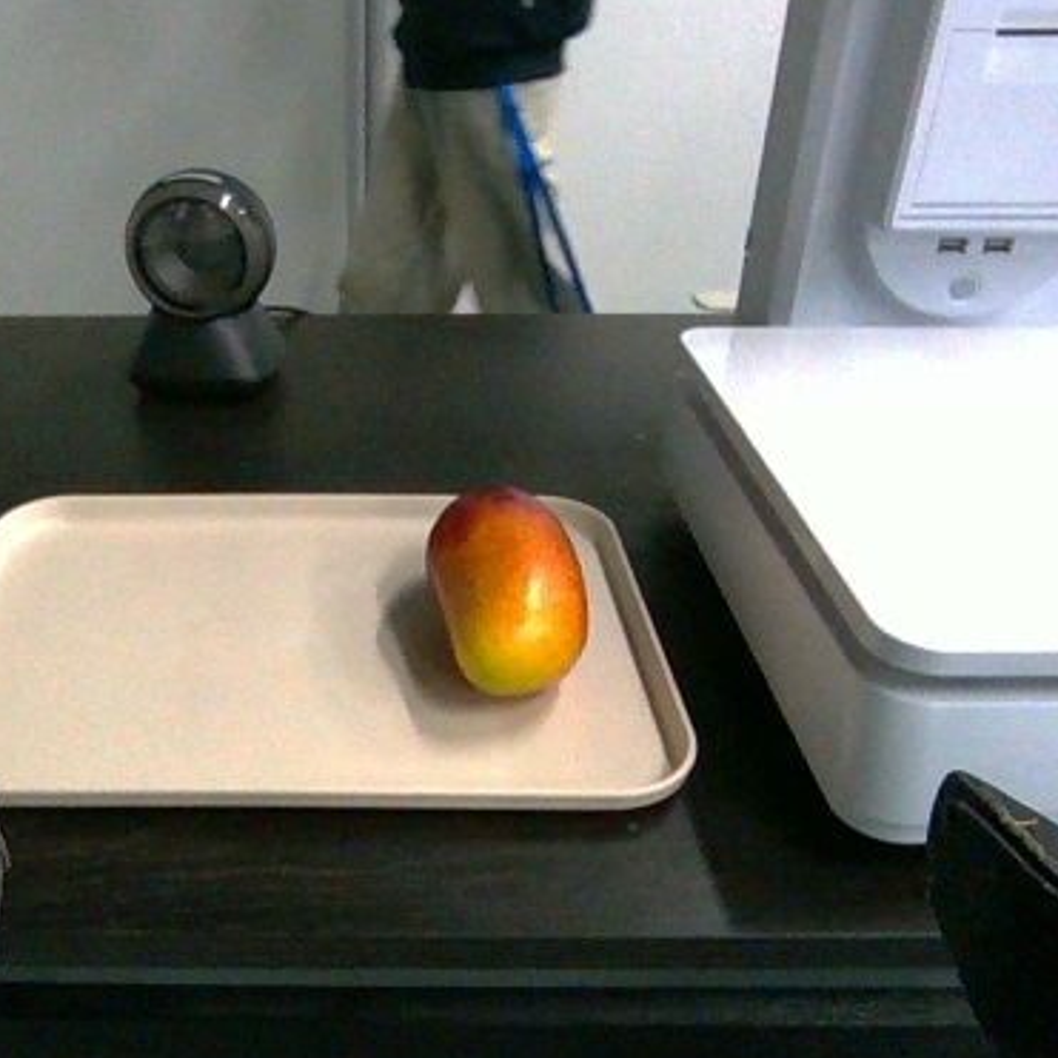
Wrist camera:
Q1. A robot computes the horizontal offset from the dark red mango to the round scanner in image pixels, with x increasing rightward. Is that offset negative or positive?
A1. Negative

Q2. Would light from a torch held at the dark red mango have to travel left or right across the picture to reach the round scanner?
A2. Left

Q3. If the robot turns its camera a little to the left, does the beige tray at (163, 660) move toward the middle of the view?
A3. Yes

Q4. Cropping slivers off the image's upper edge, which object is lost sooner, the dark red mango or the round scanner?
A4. The round scanner

